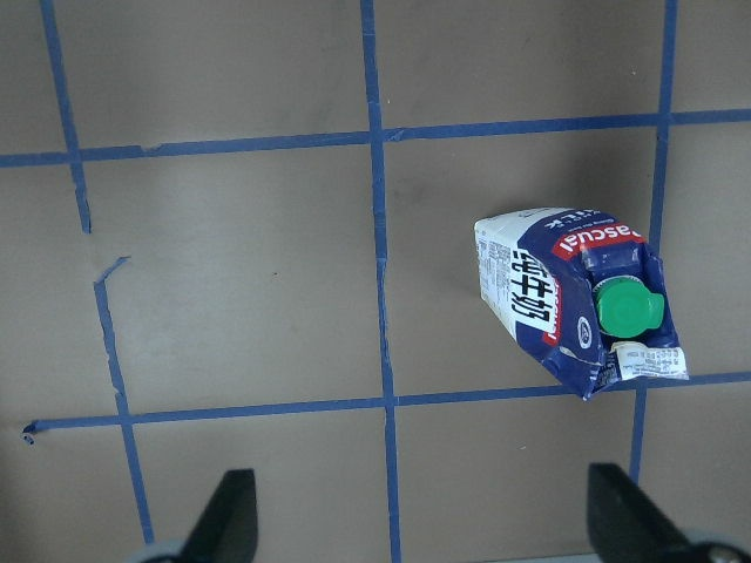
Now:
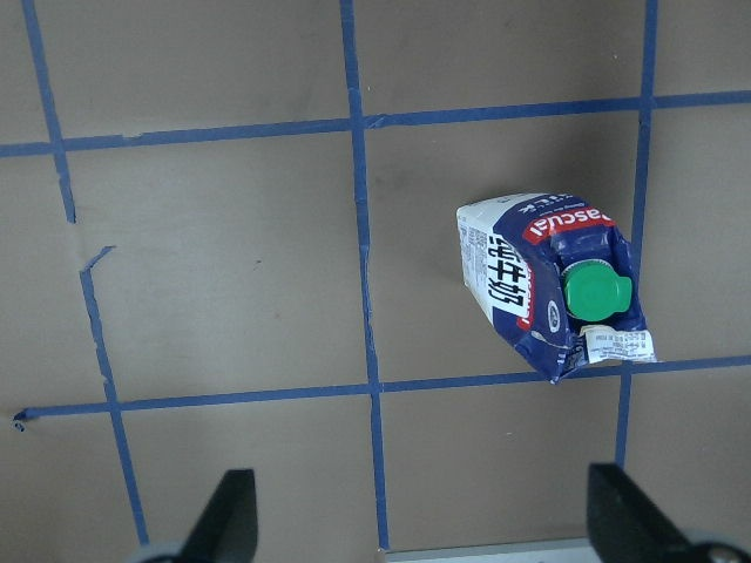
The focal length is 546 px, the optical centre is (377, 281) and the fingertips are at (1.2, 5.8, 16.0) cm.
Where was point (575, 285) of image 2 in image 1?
[608, 302]
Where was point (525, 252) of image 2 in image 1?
[553, 268]
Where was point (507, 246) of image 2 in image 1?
[533, 261]
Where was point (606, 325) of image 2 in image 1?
[637, 342]
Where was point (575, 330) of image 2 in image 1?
[606, 346]
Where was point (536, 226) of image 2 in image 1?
[566, 242]
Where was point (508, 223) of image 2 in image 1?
[534, 238]
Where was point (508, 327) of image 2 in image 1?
[534, 343]
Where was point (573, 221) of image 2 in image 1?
[603, 237]
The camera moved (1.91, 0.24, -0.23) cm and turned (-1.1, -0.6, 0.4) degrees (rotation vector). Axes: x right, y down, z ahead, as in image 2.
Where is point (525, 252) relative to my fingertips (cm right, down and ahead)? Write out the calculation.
In image 1: (553, 268)
Lens distortion: small
Corrected for the turn = (553, 268) rotated by (1.1, 0.6, -0.4) degrees = (559, 256)
Parallax in x = 559 - 525 = 34 px
Pixels from centre = 559 - 377 = 182 px
Depth = (focal length · move right - pixels from centre · move ahead) / parallax = (546 · 1.91 - 182 · (-0.23)) / 34 = (1042.86 - (-41.86)) / 34 = 1084.72 / 34 = 31.9 cm
Right of the camera = (x - centre x) · depth / focal length = (525 - 377) · 31.9 / 546 = 8.6 cm
Down from the camera = (y - centre y) · depth / focal length = (252 - 281) · 31.9 / 546 = -1.7 cm
Offset = (right, down, depth) - fingertips = (8.6, -1.7, 31.9) - (1.2, 5.8, 16.0) = (7.4, -7.5, 15.9) cm
Would the fingertips close on that exact spot? no
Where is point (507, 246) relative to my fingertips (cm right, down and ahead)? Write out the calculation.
In image 1: (533, 261)
Lens distortion: small
Corrected for the turn = (533, 261) rotated by (1.1, 0.6, -0.4) degrees = (539, 249)
Parallax in x = 539 - 507 = 32 px
Pixels from centre = 539 - 377 = 162 px
Depth = (focal length · move right - pixels from centre · move ahead) / parallax = (546 · 1.91 - 162 · (-0.23)) / 32 = (1042.86 - (-37.26)) / 32 = 1080.12 / 32 = 33.8 cm
Right of the camera = (x - centre x) · depth / focal length = (507 - 377) · 33.8 / 546 = 8.0 cm
Down from the camera = (y - centre y) · depth / focal length = (246 - 281) · 33.8 / 546 = -2.2 cm
Offset = (right, down, depth) - fingertips = (8.0, -2.2, 33.8) - (1.2, 5.8, 16.0) = (6.8, -8.0, 17.8) cm
Would the fingertips close on that exact spot? no
